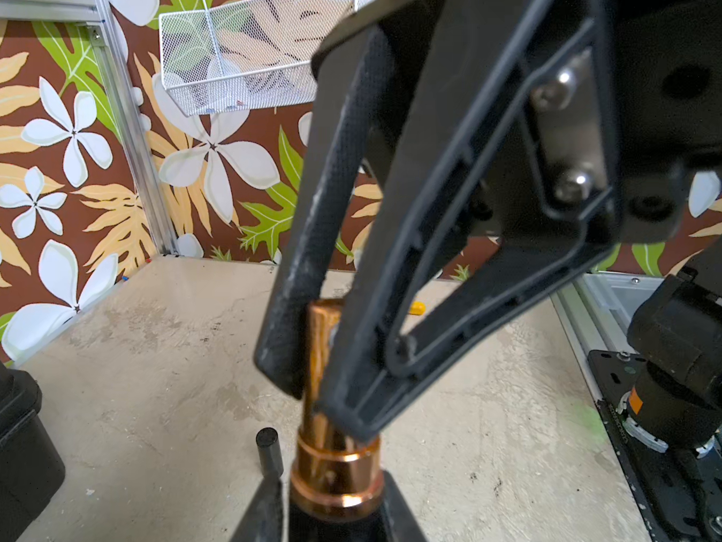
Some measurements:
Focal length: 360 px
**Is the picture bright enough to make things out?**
Yes, the scene is brightly and evenly lit, so things are easy to make out.

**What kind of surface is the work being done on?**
A scuffed beige tabletop

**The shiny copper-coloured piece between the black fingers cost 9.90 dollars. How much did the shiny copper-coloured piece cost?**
9.90 dollars

**How far from the tips of my gripper is the spot @ (333,479)? [mm] Leave out the unit.**
33

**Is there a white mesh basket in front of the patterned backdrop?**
Yes, a white mesh basket is up near the top of the scene.

